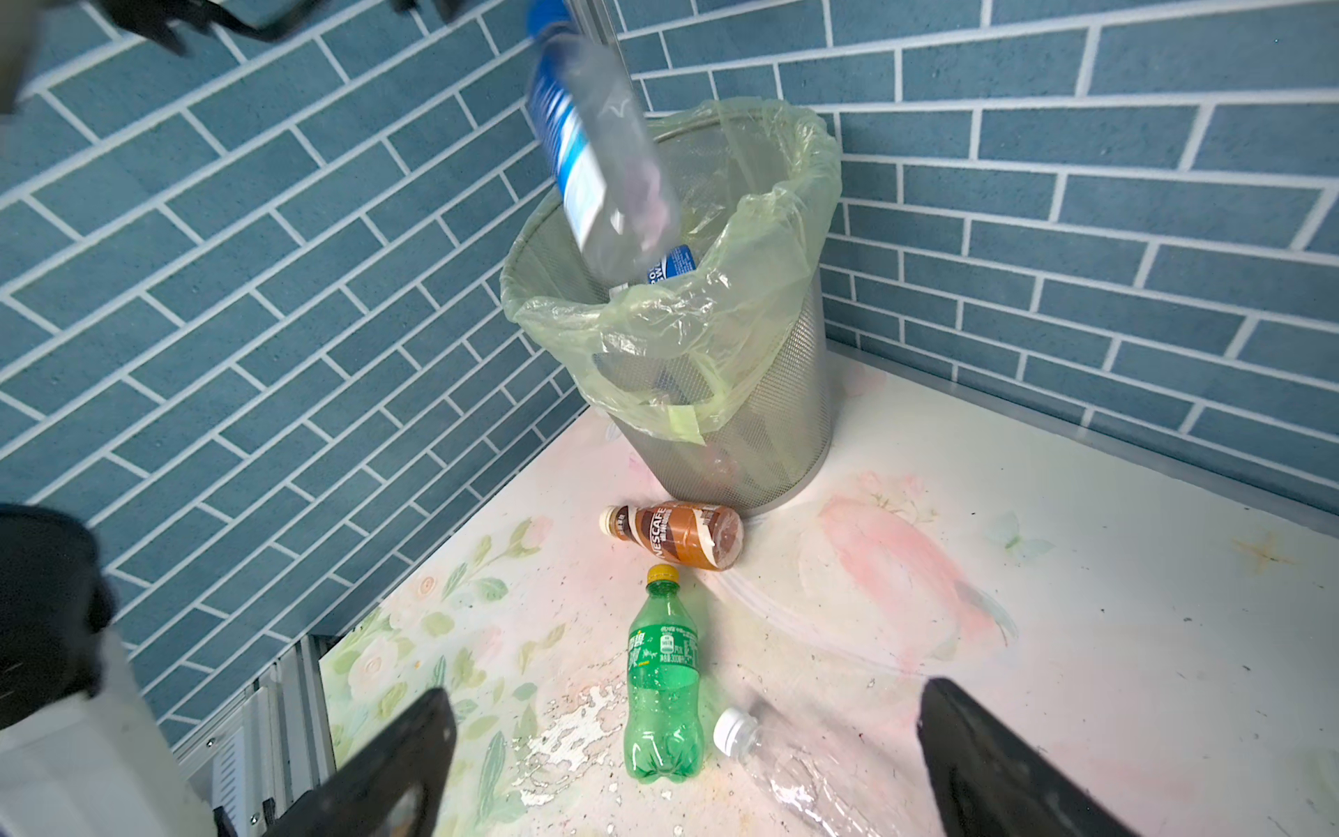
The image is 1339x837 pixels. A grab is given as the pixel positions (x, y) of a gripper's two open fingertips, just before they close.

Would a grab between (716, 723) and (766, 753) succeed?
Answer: Yes

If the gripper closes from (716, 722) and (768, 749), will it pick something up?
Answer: Yes

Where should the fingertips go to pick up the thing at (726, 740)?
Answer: [[721, 782], [759, 696]]

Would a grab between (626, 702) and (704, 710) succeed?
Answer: Yes

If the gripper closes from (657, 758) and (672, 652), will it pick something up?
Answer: No

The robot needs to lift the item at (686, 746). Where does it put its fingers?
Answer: [[622, 682], [714, 671]]

